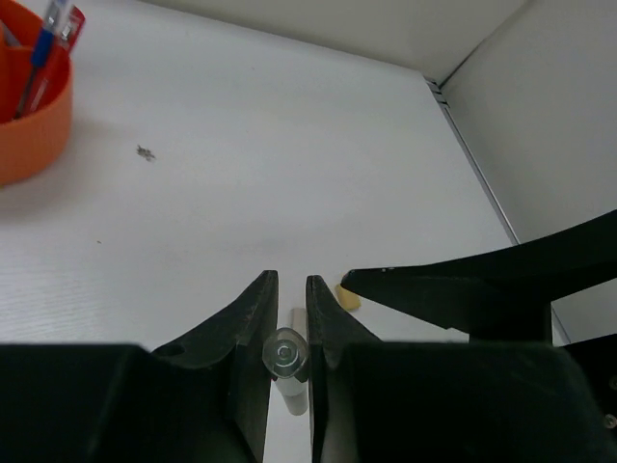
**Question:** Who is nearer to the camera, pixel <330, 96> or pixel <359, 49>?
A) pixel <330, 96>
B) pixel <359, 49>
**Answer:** A) pixel <330, 96>

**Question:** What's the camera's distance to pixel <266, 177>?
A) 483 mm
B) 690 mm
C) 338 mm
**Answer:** A) 483 mm

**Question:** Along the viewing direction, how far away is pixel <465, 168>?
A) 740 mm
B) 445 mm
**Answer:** A) 740 mm

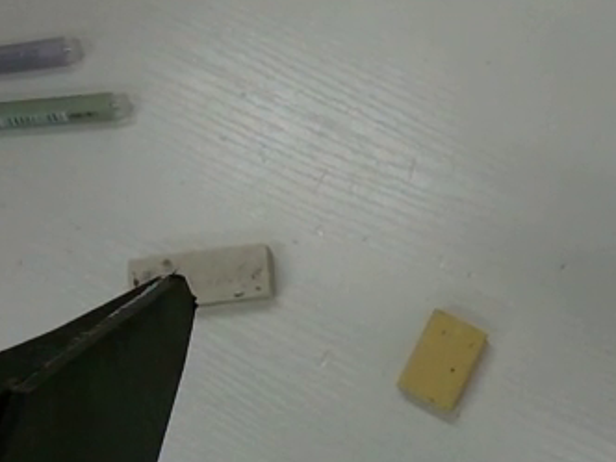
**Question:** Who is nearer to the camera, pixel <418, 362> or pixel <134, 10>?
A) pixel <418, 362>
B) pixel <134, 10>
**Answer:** A) pixel <418, 362>

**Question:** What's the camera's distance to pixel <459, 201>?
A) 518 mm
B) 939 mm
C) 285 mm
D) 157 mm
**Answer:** C) 285 mm

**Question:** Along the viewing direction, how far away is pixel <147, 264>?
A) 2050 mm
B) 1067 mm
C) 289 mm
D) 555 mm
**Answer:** C) 289 mm

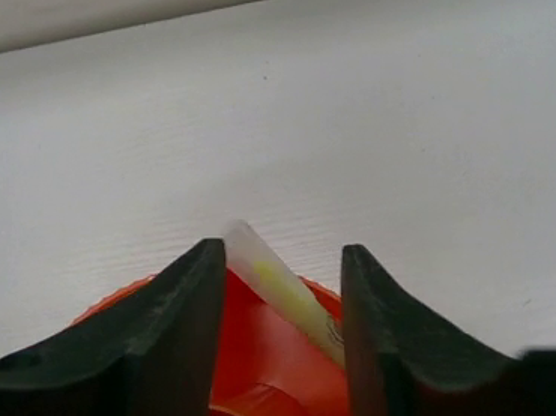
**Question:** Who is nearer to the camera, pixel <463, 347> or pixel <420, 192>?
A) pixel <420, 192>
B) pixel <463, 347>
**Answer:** B) pixel <463, 347>

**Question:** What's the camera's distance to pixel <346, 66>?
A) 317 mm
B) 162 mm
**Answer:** A) 317 mm

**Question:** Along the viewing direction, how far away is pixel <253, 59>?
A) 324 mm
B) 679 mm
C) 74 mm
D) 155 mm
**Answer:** A) 324 mm

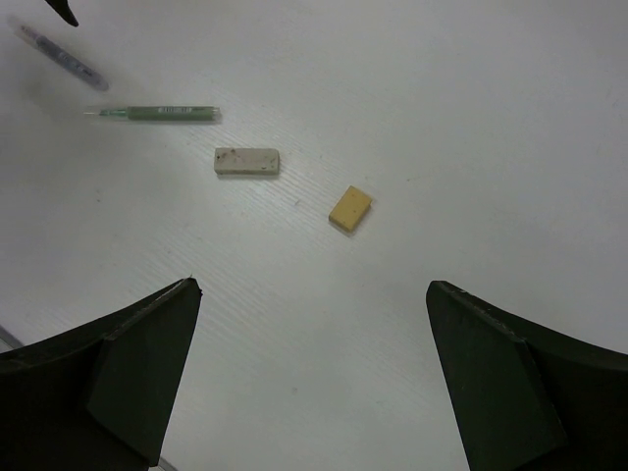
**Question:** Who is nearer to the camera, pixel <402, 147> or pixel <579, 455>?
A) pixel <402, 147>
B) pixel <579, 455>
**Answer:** B) pixel <579, 455>

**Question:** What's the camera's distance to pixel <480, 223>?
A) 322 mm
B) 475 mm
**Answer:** A) 322 mm

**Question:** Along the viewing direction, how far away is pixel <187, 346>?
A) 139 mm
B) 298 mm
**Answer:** A) 139 mm

